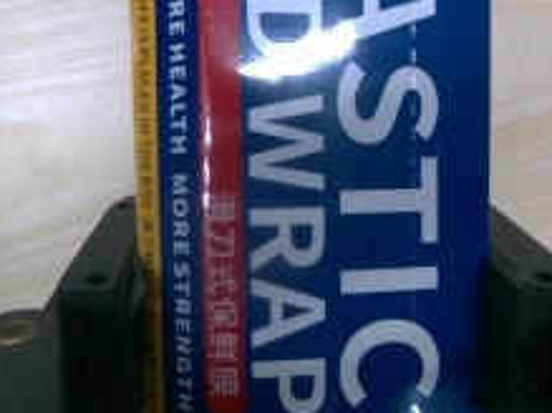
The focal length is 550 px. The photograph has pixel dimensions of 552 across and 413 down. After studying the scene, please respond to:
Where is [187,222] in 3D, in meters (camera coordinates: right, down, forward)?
(-0.012, 0.002, 0.073)

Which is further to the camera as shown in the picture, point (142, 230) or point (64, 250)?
point (64, 250)

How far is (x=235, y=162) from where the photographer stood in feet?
0.236

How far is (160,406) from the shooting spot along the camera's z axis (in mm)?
74

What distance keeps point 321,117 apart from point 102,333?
4.0 cm

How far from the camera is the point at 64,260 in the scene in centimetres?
16.5

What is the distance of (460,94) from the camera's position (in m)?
0.077

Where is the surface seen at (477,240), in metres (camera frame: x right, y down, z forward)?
(0.028, 0.005, 0.079)

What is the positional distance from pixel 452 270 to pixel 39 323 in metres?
0.056

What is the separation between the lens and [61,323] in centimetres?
6.8

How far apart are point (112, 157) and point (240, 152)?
10.1 centimetres

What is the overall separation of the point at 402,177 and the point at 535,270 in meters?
0.022

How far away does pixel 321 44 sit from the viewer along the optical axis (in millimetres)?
74

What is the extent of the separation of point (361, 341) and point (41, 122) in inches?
4.89

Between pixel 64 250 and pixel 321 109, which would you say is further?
pixel 64 250

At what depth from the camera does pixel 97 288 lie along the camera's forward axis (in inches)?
2.68

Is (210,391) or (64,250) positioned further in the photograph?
(64,250)

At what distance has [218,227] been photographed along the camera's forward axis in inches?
2.83

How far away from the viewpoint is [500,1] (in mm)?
172

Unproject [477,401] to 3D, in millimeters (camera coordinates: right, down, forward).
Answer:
(28, 27, 78)
